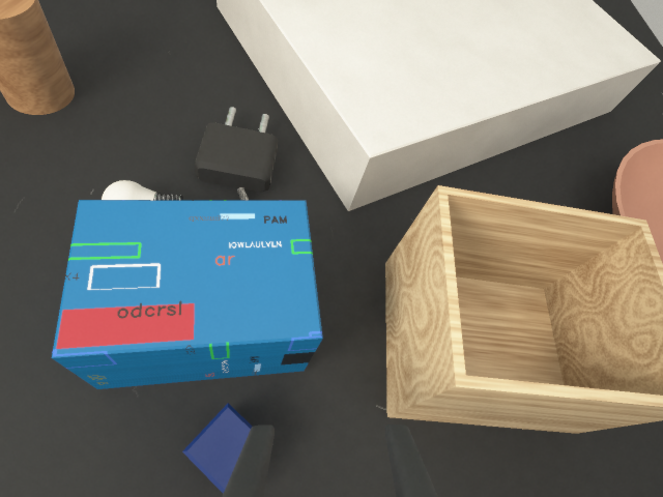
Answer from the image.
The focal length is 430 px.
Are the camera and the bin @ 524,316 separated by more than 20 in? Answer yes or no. No.
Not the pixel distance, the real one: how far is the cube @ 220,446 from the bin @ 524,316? My estimate is 6.4 in.
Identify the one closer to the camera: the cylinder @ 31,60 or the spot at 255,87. The cylinder @ 31,60 is nearer.
